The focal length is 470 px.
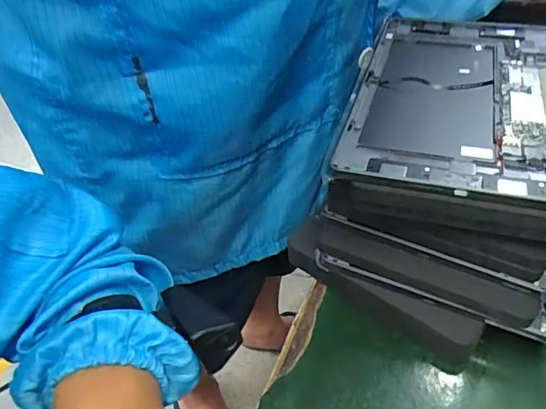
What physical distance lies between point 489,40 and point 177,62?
27.9cm

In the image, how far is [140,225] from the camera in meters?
0.441

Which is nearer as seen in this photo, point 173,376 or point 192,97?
point 173,376

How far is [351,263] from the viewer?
13.33 inches

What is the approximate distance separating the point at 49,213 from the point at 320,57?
0.761 feet

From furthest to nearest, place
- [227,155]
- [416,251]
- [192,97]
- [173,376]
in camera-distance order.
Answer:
1. [227,155]
2. [192,97]
3. [416,251]
4. [173,376]

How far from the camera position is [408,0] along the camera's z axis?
59.5cm

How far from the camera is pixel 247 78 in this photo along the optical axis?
1.175 ft

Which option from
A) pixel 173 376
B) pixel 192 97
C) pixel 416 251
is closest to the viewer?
pixel 173 376

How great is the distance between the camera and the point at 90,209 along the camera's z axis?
342mm

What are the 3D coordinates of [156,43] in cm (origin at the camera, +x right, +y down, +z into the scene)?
(-7.8, -10.8, 32.8)

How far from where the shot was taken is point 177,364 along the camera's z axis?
288 mm

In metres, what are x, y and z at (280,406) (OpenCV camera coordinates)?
(0.005, 0.130, 0.303)

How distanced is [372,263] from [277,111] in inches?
5.98

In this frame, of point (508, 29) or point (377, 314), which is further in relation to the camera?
point (508, 29)

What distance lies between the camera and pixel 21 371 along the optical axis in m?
0.260

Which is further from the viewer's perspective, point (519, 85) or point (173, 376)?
point (519, 85)

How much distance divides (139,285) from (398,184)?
0.597 feet

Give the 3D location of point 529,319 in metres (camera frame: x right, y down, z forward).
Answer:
(0.162, 0.073, 0.287)

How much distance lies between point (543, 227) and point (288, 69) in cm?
21.3

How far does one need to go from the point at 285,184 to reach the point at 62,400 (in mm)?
284

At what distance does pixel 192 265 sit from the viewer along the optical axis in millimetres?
489

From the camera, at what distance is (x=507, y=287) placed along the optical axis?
297 millimetres
